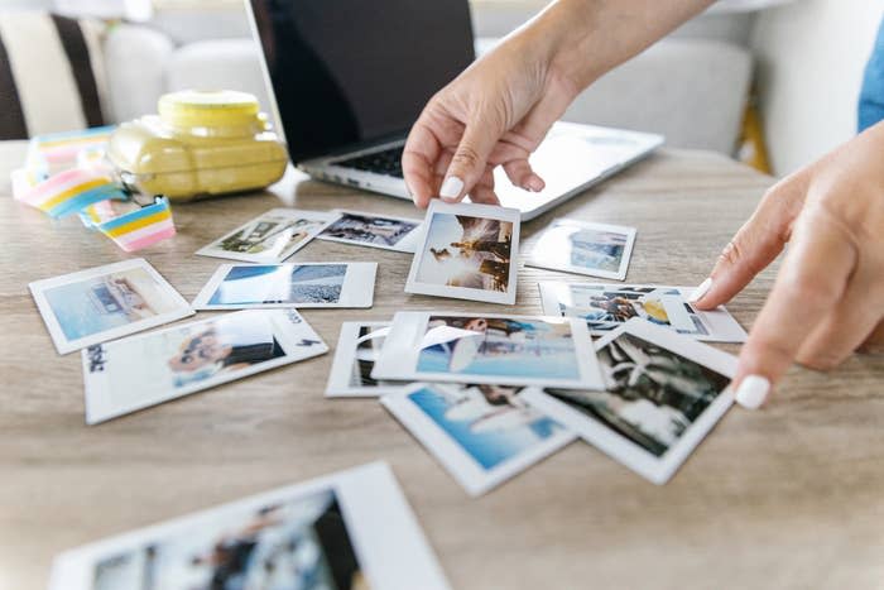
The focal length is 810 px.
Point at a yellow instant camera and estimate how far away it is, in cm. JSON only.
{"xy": [198, 147], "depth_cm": 46.8}
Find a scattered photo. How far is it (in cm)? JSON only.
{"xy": [191, 358], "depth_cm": 32.7}
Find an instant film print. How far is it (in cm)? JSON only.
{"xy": [488, 350], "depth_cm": 33.0}
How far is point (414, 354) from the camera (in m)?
0.328
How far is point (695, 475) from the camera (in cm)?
27.9
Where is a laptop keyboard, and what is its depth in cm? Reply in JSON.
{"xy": [376, 162], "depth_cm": 54.1}
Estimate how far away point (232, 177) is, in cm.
48.8
